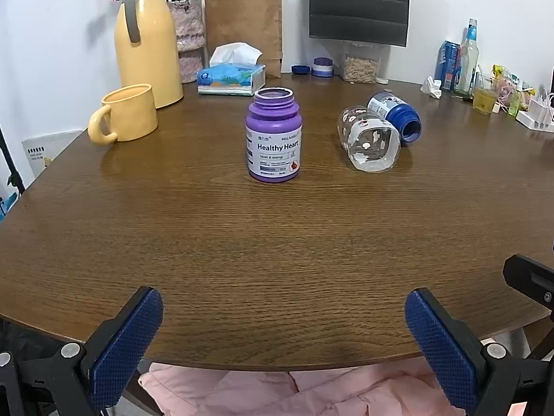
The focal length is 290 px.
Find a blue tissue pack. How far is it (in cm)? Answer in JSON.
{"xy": [228, 78], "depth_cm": 56.7}
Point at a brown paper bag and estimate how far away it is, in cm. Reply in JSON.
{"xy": [247, 14], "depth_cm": 63.3}
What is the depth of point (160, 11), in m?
0.44
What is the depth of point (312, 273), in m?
0.23
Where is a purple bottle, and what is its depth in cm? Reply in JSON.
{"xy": [273, 122], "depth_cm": 29.1}
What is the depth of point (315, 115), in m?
0.51
